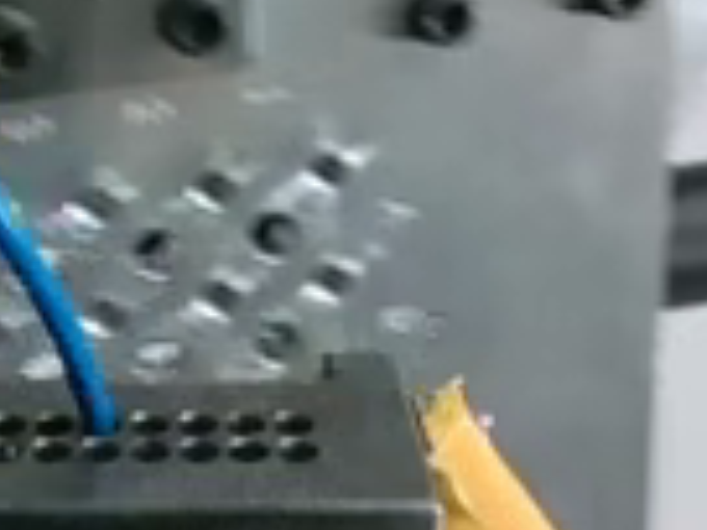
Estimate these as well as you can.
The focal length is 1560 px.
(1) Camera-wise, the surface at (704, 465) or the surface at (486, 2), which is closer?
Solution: the surface at (486, 2)
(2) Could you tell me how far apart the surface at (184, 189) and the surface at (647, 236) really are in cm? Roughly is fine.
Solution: 8 centimetres
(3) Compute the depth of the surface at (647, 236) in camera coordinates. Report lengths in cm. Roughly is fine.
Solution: 29 centimetres
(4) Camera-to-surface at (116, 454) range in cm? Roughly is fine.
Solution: 11 centimetres
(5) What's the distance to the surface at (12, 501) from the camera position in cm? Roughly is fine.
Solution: 11 centimetres
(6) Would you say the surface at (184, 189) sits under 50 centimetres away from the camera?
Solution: yep
